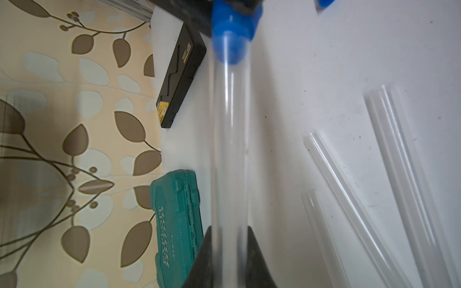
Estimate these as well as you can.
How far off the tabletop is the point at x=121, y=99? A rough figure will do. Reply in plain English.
The point at x=121, y=99 is 10 centimetres above the tabletop.
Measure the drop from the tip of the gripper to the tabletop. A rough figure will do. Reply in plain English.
The tool tip's height over the tabletop is 11 centimetres.
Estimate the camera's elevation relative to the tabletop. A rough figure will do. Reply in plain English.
The camera is 17 centimetres above the tabletop.
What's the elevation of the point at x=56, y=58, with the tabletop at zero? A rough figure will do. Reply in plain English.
The point at x=56, y=58 is 25 centimetres above the tabletop.
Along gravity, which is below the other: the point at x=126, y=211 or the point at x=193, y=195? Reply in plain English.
The one that's lower is the point at x=193, y=195.
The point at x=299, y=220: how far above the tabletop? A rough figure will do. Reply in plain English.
The point at x=299, y=220 is 0 centimetres above the tabletop.
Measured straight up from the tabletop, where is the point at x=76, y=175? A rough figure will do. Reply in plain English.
The point at x=76, y=175 is 20 centimetres above the tabletop.
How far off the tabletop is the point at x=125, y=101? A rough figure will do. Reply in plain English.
Measured up from the tabletop, the point at x=125, y=101 is at 9 centimetres.
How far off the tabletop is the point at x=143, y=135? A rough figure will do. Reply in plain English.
Measured up from the tabletop, the point at x=143, y=135 is at 4 centimetres.
